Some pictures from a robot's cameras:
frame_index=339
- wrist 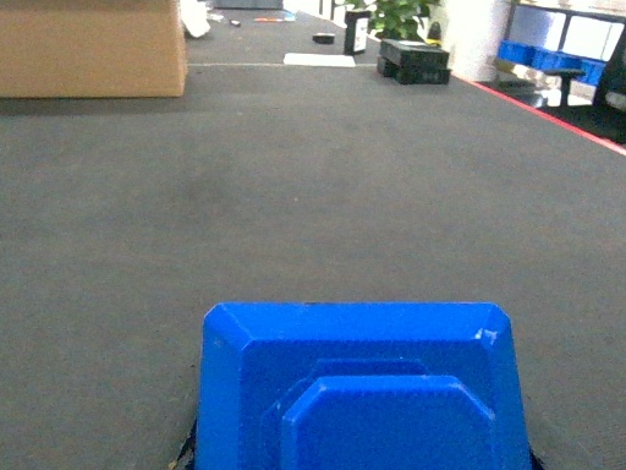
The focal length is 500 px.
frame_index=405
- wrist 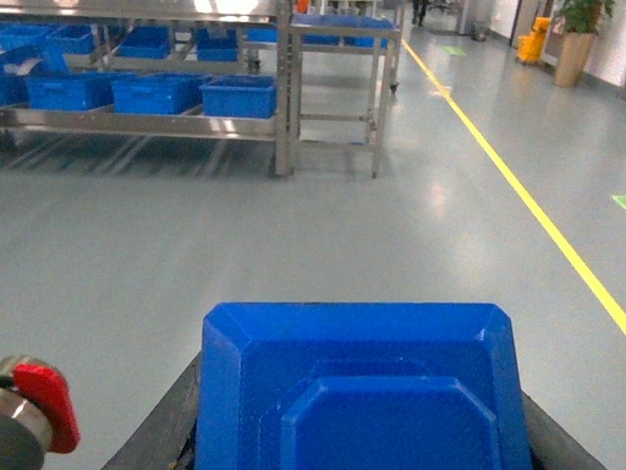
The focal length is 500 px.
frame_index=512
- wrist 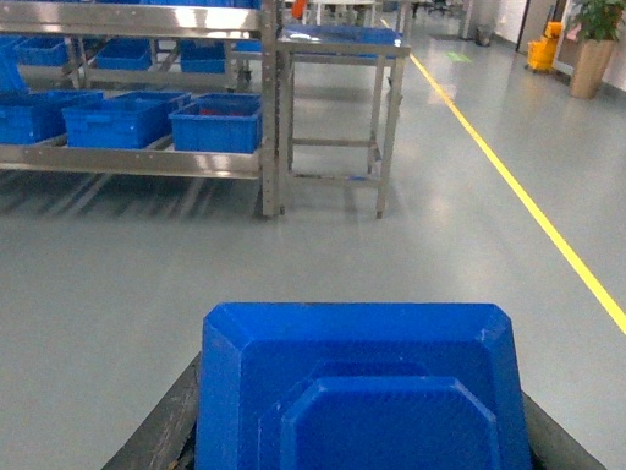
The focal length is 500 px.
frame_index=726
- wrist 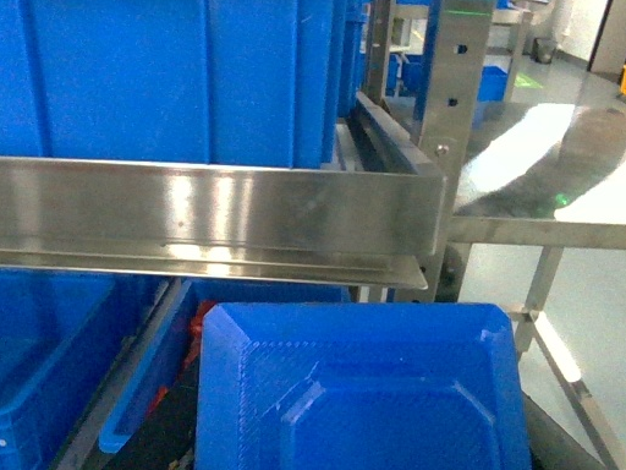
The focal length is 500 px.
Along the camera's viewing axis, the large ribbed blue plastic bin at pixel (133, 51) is 36 centimeters out.
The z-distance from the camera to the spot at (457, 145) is 52 centimeters.
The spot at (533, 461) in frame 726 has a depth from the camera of 6 centimeters.
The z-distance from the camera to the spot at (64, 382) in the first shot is 37 centimeters.
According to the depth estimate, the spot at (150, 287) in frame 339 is 48 centimeters from the camera.
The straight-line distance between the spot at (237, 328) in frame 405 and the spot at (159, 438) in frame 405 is 2 centimeters.
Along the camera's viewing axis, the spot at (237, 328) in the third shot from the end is 7 centimeters out.
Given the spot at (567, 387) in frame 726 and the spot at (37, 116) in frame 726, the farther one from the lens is the spot at (567, 387) in frame 726.
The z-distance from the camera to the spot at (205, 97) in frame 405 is 242 centimeters.
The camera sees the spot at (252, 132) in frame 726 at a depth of 39 centimeters.
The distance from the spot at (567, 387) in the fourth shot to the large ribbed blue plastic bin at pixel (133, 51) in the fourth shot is 125 centimeters.
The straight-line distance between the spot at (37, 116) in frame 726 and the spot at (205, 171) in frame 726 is 14 centimeters.
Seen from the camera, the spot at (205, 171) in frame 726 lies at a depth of 38 centimeters.
